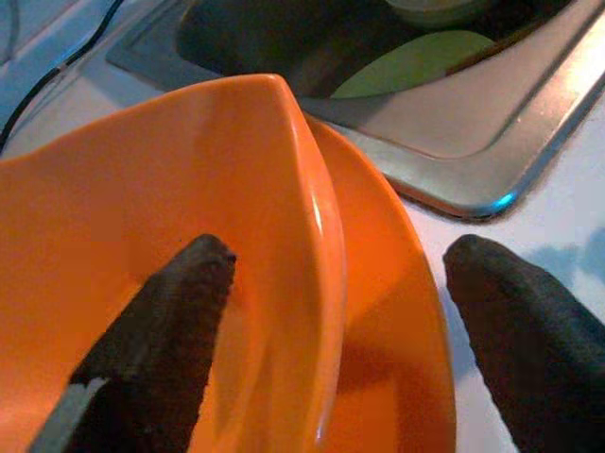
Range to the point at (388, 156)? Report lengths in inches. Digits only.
6.7
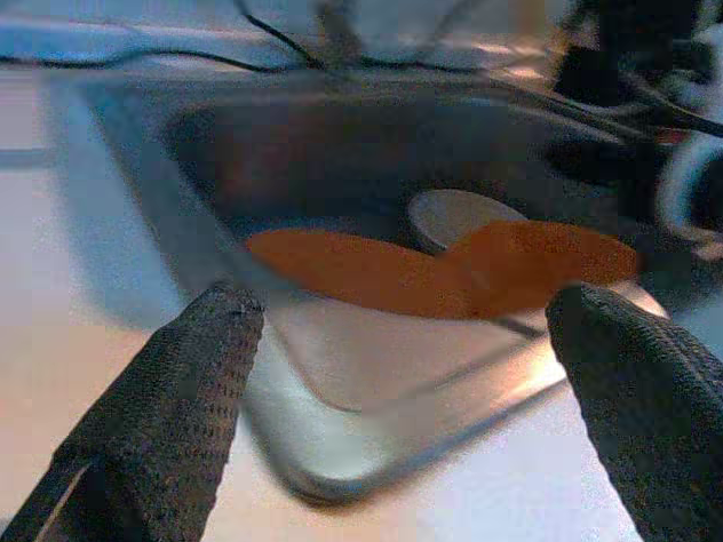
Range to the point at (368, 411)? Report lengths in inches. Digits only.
6.1
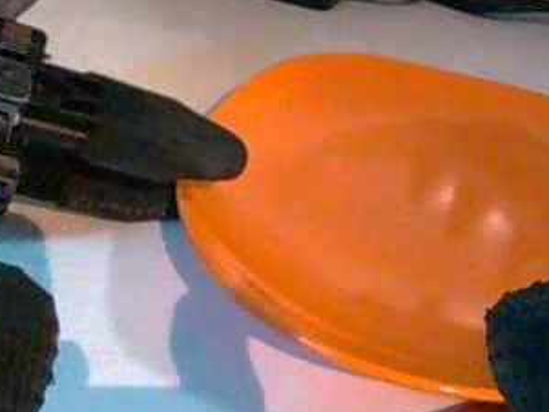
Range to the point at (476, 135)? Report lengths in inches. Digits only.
12.3
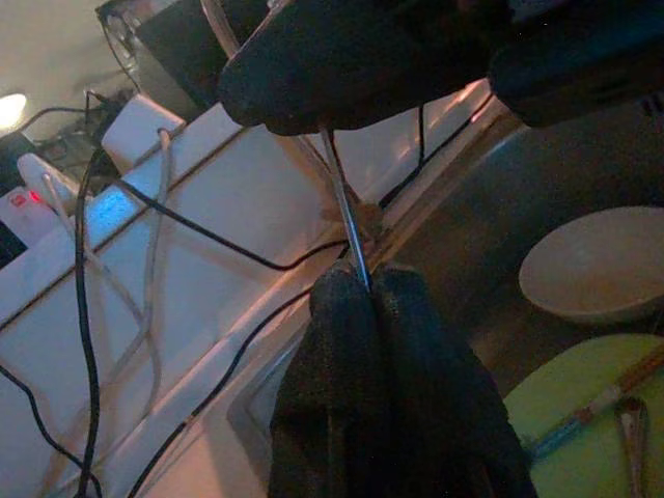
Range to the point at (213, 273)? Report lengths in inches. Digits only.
18.5
